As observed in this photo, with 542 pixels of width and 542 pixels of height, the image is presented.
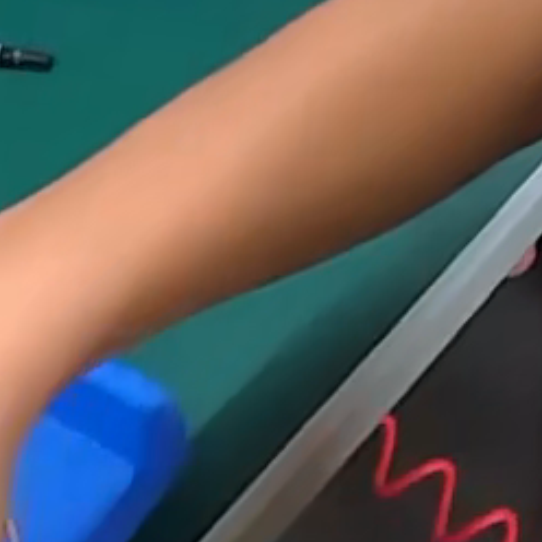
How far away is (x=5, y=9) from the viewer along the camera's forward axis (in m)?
0.69

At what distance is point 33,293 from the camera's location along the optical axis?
0.33m

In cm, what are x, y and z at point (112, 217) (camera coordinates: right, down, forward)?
(-4.3, -1.5, 34.6)

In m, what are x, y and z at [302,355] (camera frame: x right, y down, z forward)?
(0.013, 0.032, 0.503)

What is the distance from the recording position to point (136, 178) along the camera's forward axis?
354 millimetres

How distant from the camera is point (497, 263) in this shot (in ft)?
1.82

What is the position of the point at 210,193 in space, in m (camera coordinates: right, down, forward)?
(-0.017, -0.022, 0.354)

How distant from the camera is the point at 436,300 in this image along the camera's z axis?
1.712 feet

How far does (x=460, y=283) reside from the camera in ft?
1.74

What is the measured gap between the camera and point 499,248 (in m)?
0.55

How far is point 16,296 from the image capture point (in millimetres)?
332

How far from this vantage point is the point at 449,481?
44.60 inches
